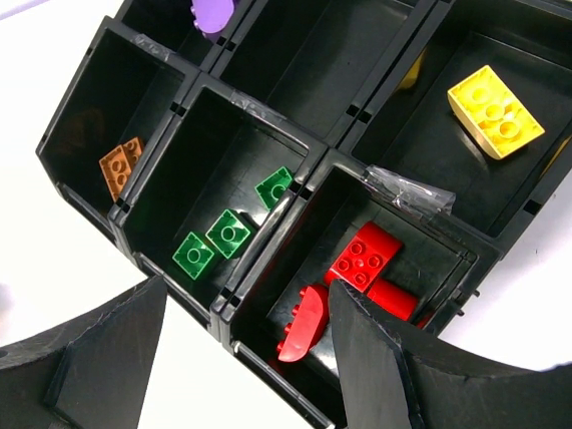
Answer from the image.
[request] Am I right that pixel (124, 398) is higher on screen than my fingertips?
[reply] no
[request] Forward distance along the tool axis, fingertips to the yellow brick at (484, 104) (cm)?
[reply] 17.4
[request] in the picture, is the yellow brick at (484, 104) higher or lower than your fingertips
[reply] higher
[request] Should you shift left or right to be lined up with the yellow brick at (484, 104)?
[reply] right
